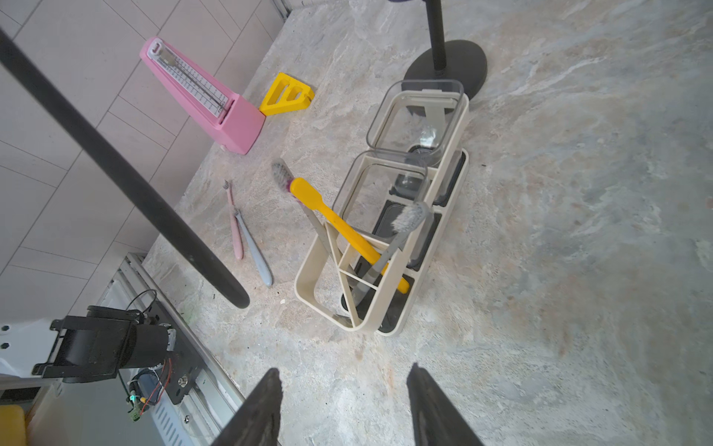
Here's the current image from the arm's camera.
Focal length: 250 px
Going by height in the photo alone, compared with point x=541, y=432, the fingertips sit higher.
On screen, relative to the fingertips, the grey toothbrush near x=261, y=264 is higher.
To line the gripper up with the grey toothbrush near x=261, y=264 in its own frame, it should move 141 millimetres to the left and 133 millimetres down.
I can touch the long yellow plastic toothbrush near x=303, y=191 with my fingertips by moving 31 millimetres to the left, 36 millimetres up and 105 millimetres forward.
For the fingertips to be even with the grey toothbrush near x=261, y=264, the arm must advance 284 millimetres.
